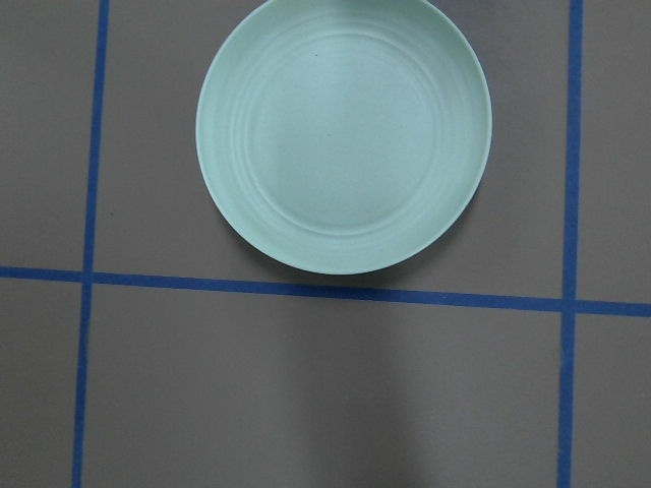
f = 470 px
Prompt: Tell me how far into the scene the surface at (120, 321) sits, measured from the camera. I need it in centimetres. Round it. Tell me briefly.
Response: The surface at (120, 321) is at a depth of 42 cm.

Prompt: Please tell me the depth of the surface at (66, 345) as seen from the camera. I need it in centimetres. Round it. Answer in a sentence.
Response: Measured from the camera, the surface at (66, 345) is 43 cm away.

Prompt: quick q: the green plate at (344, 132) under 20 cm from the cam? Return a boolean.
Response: False

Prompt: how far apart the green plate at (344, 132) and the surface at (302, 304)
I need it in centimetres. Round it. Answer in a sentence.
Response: Going straight from the green plate at (344, 132) to the surface at (302, 304) covers 15 cm.

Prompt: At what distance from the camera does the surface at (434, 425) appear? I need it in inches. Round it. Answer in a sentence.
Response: Relative to the camera, the surface at (434, 425) sits at a depth of 15 in.

